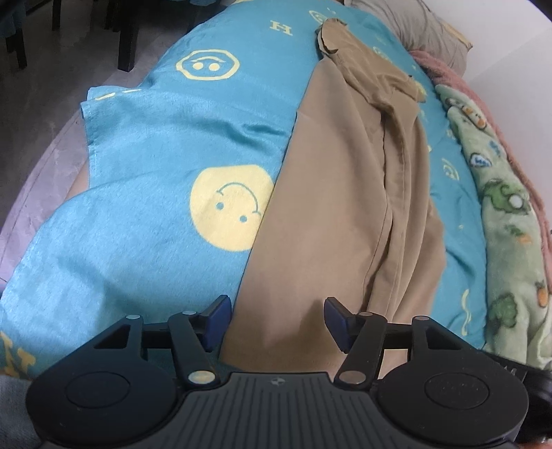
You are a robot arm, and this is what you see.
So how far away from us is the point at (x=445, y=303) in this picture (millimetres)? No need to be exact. 298
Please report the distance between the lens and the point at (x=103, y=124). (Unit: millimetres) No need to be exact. 158
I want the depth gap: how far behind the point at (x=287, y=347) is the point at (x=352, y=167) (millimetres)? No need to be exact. 79
